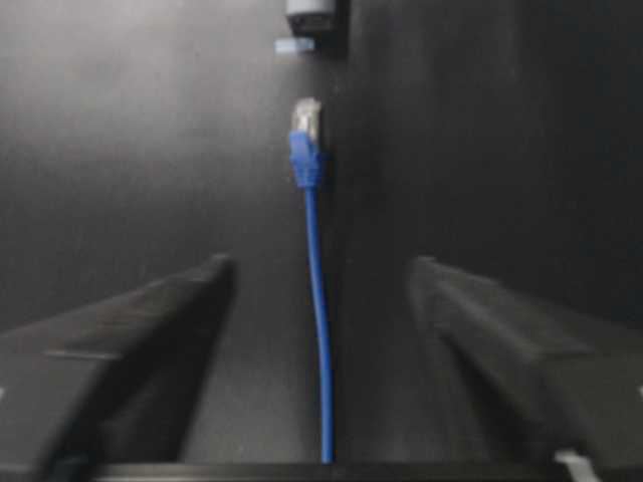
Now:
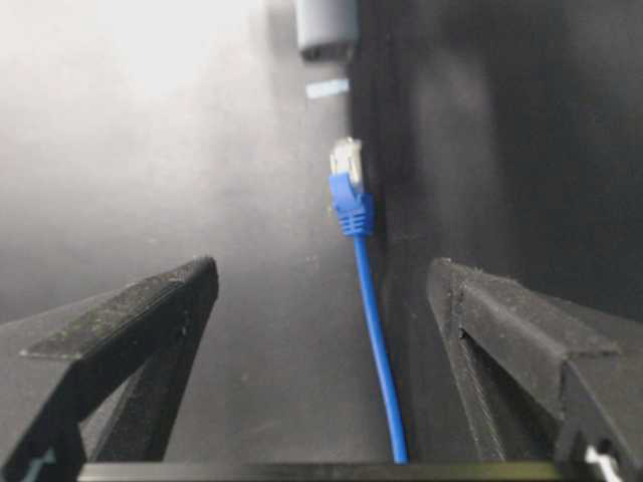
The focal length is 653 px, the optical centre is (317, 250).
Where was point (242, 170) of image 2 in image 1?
[209, 112]
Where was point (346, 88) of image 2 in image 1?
[311, 47]
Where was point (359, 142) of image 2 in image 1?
[319, 103]
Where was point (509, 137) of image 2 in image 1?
[451, 112]
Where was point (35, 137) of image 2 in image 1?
[9, 54]
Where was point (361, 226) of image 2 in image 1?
[313, 180]
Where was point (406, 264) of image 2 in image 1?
[349, 216]
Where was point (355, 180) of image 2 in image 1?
[312, 138]
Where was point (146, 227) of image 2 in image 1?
[116, 156]
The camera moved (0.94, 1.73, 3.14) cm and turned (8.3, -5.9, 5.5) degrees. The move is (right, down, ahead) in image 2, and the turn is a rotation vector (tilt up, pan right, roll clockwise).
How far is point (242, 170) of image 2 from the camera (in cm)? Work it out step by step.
In image 1: (209, 112)
Lens distortion: small
Without the rotation = (209, 112) rotated by (-8.3, 5.9, -5.5) degrees = (271, 217)
Shift in y = 217 - 170 = 47 px
Pixels from centre = 217 - 250 = -33 px
Depth = (focal length * move down - pixels from centre * move ahead) / shift = (653 * 1.73 - (-33) * 3.14) / 47 = (1129.69 - (-103.62)) / 47 = 1233.31 / 47 = 26.2 cm
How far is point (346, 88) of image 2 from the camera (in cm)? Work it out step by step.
In image 1: (311, 47)
Lens distortion: small
Without the rotation = (311, 47) rotated by (-8.3, 5.9, -5.5) degrees = (363, 145)
Shift in y = 145 - 88 = 57 px
Pixels from centre = 145 - 250 = -105 px
Depth = (focal length * move down - pixels from centre * move ahead) / shift = (653 * 1.73 - (-105) * 3.14) / 57 = (1129.69 - (-329.7)) / 57 = 1459.39 / 57 = 25.6 cm
